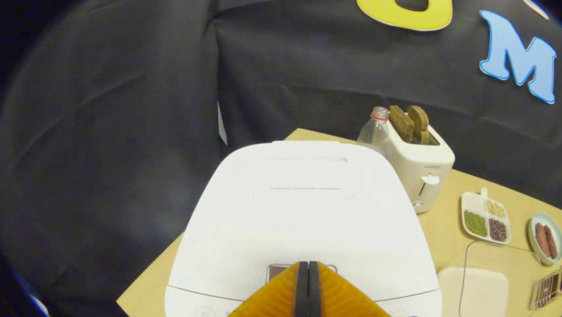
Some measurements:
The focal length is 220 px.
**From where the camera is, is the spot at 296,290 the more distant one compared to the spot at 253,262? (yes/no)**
No.

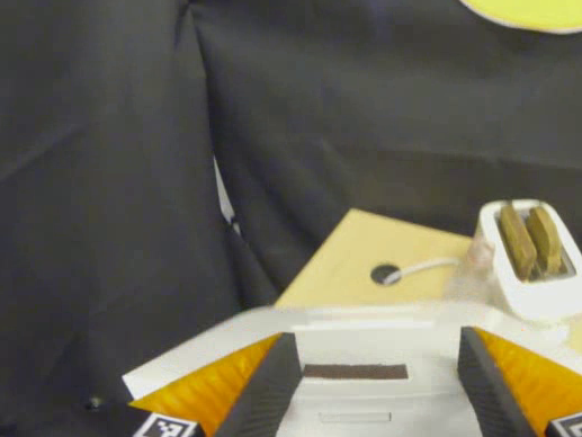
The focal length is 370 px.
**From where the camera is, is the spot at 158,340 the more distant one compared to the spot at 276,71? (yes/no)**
Yes.

